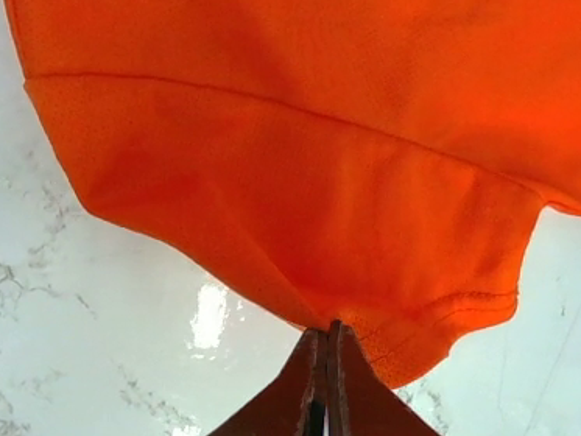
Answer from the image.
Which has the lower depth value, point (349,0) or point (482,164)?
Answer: point (349,0)
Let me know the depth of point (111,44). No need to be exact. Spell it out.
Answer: eighteen centimetres
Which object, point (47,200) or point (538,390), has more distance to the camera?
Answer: point (538,390)
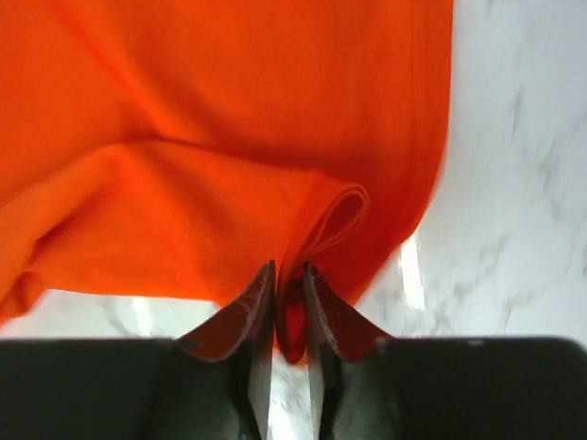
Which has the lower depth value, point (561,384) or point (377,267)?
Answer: point (561,384)
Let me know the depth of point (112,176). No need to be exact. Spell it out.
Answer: twenty-one centimetres
